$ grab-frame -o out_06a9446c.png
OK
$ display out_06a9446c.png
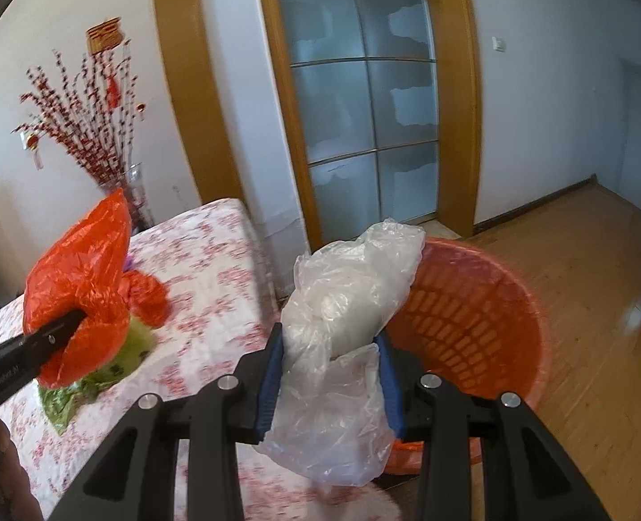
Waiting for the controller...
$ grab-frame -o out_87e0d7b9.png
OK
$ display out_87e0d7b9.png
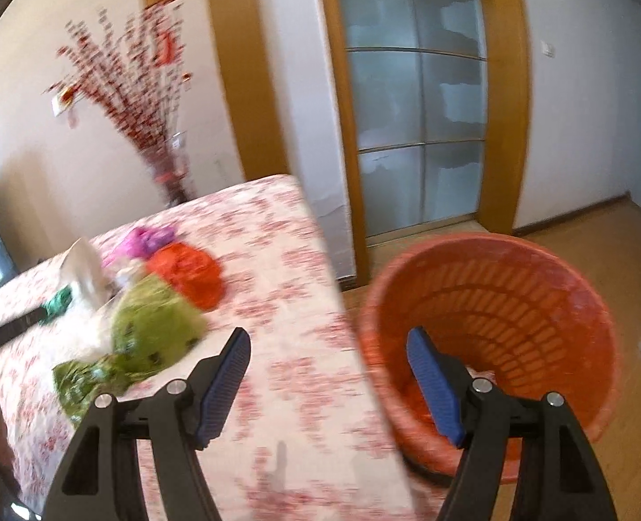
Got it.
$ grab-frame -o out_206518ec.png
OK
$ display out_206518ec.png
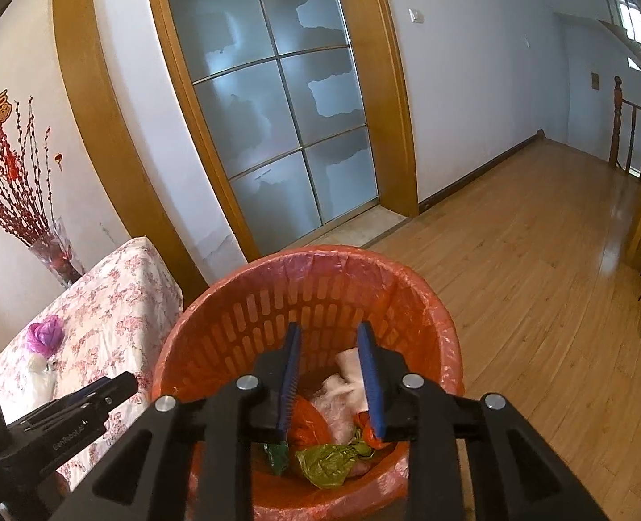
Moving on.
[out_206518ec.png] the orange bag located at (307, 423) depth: 33 cm
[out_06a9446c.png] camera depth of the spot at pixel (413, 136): 140 cm
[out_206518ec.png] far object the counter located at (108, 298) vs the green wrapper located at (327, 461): The counter
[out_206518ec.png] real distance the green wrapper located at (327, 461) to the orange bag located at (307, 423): 7 cm
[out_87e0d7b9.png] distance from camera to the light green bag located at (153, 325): 20 cm
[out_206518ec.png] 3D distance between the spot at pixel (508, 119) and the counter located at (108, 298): 285 cm
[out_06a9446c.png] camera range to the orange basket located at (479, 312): 32 cm
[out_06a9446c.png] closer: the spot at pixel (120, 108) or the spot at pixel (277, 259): The spot at pixel (120, 108)
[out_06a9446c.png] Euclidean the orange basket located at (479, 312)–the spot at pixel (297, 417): 31 cm
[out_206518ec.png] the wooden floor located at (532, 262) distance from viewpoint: 110 cm
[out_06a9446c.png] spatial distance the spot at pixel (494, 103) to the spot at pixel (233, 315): 164 cm
